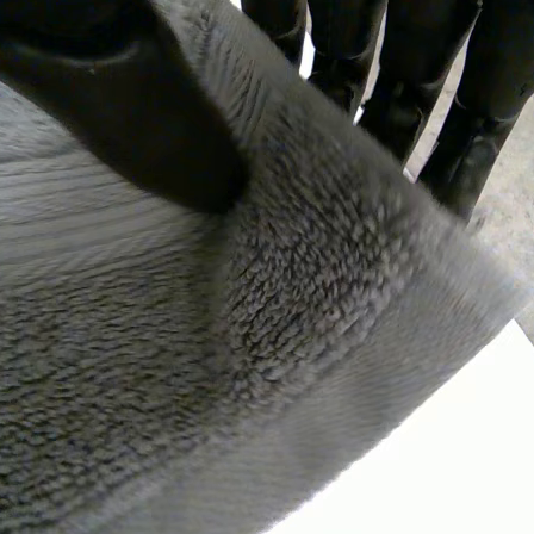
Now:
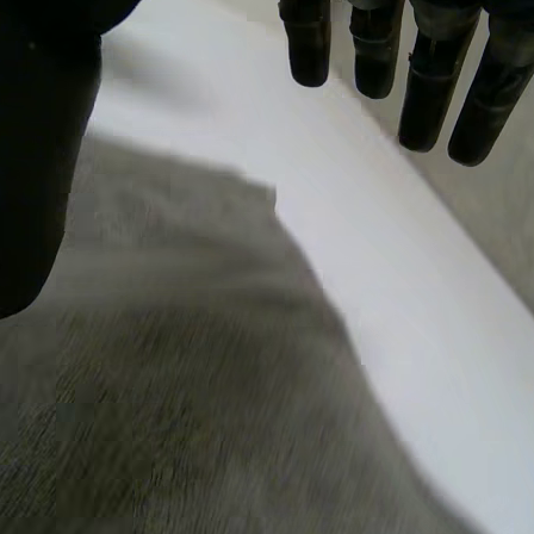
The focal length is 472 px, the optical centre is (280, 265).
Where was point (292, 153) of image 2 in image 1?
out of view
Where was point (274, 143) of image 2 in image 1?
out of view
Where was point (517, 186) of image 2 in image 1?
out of view
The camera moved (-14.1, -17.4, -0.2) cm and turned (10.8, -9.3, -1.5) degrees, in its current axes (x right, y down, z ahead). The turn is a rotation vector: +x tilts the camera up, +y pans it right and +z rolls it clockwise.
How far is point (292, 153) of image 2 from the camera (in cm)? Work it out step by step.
In image 1: out of view, so can't triangulate
Estimated depth ≈ 50.8 cm
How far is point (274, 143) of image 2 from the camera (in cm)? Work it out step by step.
In image 1: out of view, so can't triangulate
Estimated depth ≈ 50.0 cm
